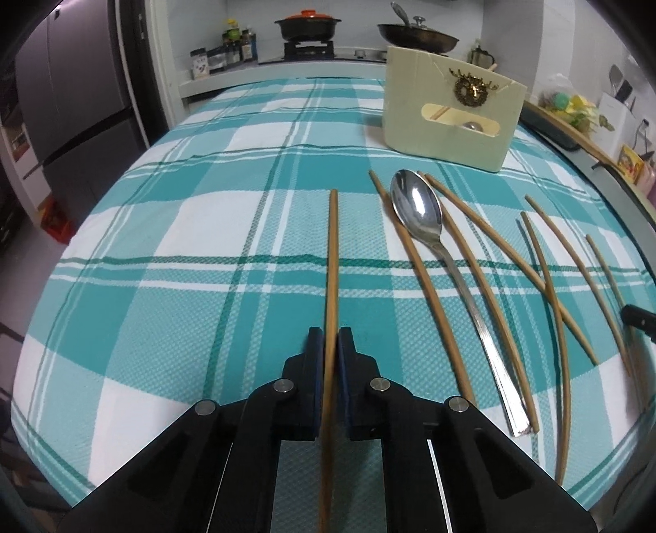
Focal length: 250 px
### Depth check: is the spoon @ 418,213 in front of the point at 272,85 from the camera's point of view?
Yep.

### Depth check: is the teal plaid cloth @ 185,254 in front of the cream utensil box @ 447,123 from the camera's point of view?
Yep.

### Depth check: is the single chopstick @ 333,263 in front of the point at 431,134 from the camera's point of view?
Yep.

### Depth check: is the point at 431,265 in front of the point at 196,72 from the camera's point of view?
Yep.

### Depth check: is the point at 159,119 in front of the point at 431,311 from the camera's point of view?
Nope.

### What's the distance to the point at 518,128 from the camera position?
432 mm.

